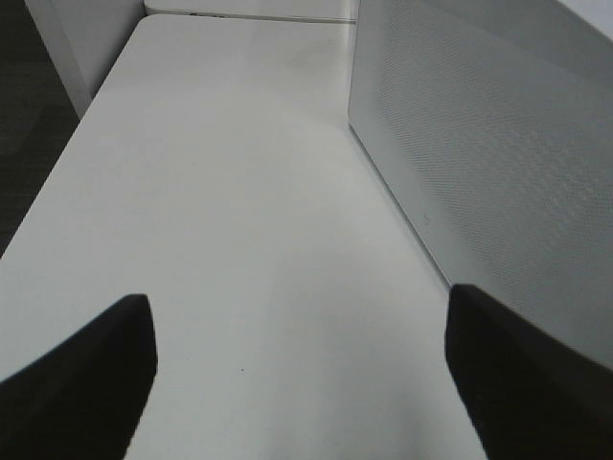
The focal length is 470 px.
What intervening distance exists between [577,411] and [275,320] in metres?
0.324

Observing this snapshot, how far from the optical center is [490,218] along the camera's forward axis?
314 millimetres

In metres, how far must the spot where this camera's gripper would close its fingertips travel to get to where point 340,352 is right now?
0.257

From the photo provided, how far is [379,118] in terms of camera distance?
459 millimetres

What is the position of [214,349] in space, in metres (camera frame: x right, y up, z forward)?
(-0.070, -0.108, 0.365)

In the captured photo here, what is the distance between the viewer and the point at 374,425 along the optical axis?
1.081 ft

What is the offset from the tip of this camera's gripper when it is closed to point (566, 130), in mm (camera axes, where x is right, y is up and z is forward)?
(129, 70, 114)

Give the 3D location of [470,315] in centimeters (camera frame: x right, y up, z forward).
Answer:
(3.7, -2.4, 10.7)

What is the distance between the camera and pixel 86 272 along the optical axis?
41.0cm

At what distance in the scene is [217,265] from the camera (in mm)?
416

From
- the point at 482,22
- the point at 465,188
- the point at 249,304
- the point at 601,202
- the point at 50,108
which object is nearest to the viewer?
the point at 601,202

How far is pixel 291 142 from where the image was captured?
20.78 inches

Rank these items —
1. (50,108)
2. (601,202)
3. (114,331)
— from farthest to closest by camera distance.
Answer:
(50,108)
(601,202)
(114,331)

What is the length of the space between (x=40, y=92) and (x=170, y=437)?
5.510 ft

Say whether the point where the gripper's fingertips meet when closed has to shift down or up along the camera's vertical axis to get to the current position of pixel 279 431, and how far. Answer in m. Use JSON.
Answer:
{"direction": "down", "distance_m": 0.120}

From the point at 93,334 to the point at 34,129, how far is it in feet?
5.550

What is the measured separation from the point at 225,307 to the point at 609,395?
34.0 centimetres

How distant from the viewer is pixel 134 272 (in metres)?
0.410

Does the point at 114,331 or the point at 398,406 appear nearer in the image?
the point at 114,331

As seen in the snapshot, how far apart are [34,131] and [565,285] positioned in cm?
165.5

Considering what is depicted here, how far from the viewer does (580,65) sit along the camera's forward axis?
0.712ft

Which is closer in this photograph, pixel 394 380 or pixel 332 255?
pixel 394 380

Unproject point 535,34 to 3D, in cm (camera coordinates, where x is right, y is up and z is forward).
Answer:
(11.6, 8.8, 23.9)

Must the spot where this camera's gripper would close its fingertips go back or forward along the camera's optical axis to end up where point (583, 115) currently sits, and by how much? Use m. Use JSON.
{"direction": "forward", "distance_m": 0.102}

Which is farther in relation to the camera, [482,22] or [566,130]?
[482,22]

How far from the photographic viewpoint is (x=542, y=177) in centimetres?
25.9

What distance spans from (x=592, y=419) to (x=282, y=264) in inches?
14.09
